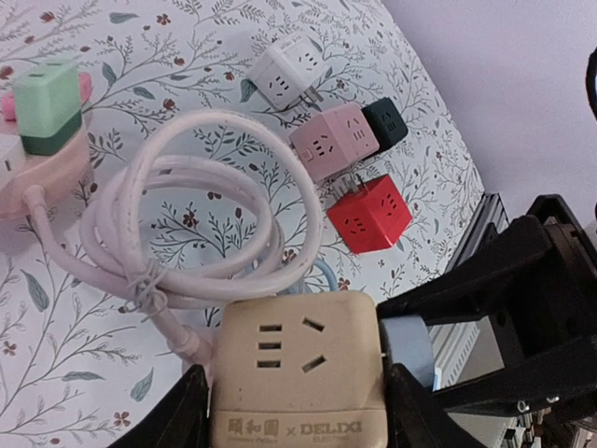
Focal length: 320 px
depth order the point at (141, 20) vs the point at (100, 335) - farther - the point at (141, 20)
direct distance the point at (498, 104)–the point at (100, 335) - 761 millimetres
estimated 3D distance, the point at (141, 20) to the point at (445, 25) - 583 millimetres
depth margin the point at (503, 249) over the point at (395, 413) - 23 millimetres
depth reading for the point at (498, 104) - 556 millimetres
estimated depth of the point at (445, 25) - 533 millimetres
